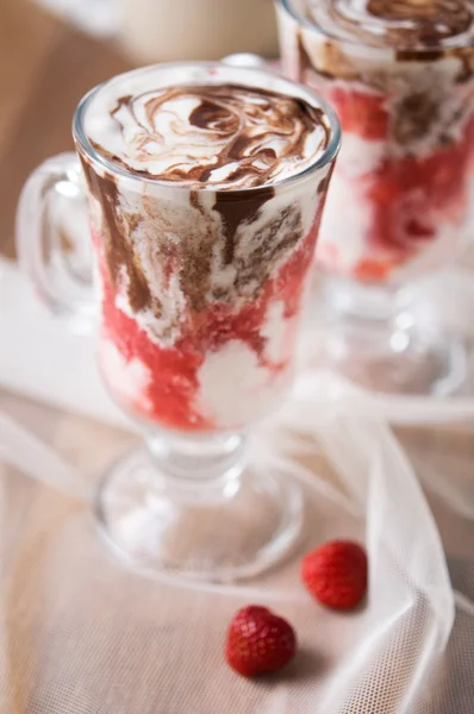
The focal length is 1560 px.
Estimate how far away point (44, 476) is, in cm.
49.6
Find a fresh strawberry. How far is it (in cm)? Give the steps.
Location: (259, 642)
Edges: (225, 655), (292, 628)
Apparent size = √((292 − 225)² + (655 − 628)²) = 72 px
Real size ≈ 2.0 cm
Depth = focal length × real size ÷ apparent size = 1560 × 2.0 ÷ 72 = 43.3 cm
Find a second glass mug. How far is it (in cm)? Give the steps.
Location: (185, 337)
Edges: (160, 66), (210, 580)
Apparent size = √((210 − 160)² + (580 − 66)²) = 516 px
Real size ≈ 14.8 cm
Depth = focal length × real size ÷ apparent size = 1560 × 14.8 ÷ 516 = 44.7 cm
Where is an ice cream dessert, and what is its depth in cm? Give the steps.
Location: (201, 237)
Edges: (198, 430), (216, 66)
Apparent size = √((216 − 198)² + (430 − 66)²) = 364 px
Real size ≈ 9.9 cm
Depth = focal length × real size ÷ apparent size = 1560 × 9.9 ÷ 364 = 42.4 cm
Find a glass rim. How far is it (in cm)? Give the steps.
Location: (209, 187)
Edges: (73, 130), (340, 127)
Apparent size = √((340 − 73)² + (130 − 127)²) = 267 px
Real size ≈ 7.1 cm
Depth = focal length × real size ÷ apparent size = 1560 × 7.1 ÷ 267 = 41.5 cm
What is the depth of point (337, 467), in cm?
50.7
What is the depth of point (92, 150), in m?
0.412
